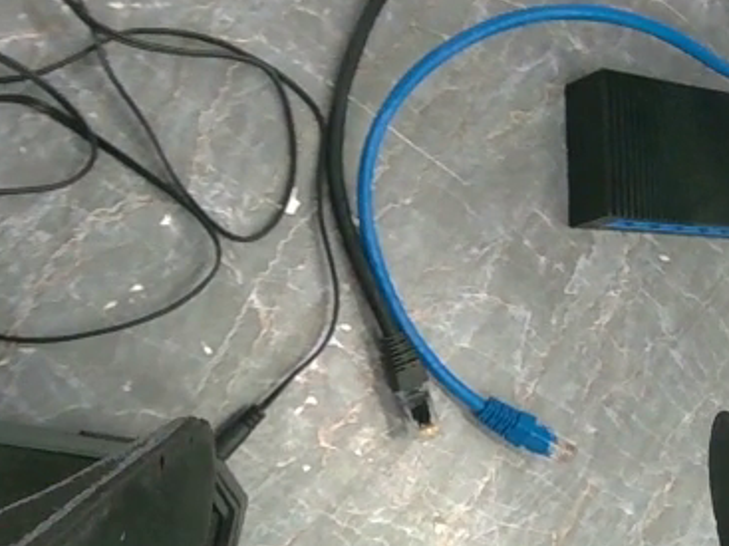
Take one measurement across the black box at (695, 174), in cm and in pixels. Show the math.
Physical span ≈ 7.0 cm
Opposite edges: (691, 233), (702, 87)
Span in pixels = sqrt((702 - 691)^2 + (233 - 87)^2) = 146 px
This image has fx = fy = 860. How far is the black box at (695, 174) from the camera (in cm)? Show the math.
Distance from the camera = focal length * physical span / span in pixels = 860 * 7.0 / 146 = 41.2 cm
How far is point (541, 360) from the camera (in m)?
0.38
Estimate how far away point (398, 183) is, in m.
0.35
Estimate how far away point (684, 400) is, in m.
0.41
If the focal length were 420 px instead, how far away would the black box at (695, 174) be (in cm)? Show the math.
Distance from the camera = focal length * physical span / span in pixels = 420 * 7.0 / 146 = 20.1 cm
